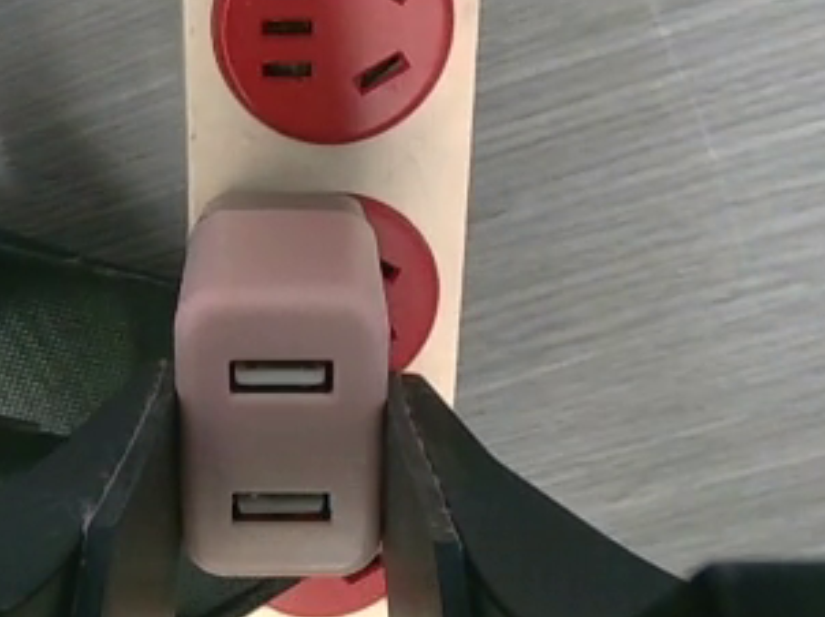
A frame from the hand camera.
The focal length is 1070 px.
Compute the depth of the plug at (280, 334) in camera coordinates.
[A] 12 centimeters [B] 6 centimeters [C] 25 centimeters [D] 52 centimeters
A

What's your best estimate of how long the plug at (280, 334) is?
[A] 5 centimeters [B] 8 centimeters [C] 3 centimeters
A

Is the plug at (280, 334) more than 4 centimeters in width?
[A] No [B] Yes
A

